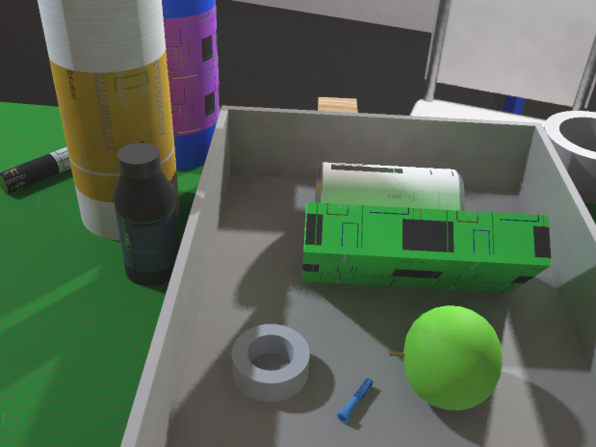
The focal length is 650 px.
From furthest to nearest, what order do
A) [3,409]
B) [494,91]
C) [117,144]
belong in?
[494,91] → [117,144] → [3,409]

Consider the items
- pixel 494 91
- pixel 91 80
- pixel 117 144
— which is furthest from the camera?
pixel 494 91

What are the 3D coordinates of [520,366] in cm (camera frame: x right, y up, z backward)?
(15.9, -10.2, -46.4)

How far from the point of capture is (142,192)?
0.472m

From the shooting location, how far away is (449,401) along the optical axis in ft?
1.315

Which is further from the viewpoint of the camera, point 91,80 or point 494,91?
point 494,91

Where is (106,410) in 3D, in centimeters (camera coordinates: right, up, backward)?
(-12.5, -12.2, -42.4)

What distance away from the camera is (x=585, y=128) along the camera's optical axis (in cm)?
69.0

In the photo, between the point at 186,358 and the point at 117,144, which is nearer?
the point at 186,358

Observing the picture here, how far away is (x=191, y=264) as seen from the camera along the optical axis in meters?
0.452

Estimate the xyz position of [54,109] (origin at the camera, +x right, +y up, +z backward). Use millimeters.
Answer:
(-281, 132, -752)

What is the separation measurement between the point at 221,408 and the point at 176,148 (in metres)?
0.301

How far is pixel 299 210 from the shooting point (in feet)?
1.988

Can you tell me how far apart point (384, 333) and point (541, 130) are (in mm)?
258

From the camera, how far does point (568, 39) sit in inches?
62.33

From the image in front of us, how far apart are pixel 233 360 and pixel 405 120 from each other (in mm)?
293

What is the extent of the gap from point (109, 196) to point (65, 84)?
0.098 metres

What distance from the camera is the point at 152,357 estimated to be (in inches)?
14.35

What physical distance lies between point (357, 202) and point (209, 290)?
0.454ft

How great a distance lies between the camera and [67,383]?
0.441 m

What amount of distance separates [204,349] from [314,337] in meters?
0.080

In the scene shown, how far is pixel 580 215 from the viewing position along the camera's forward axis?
0.495 meters
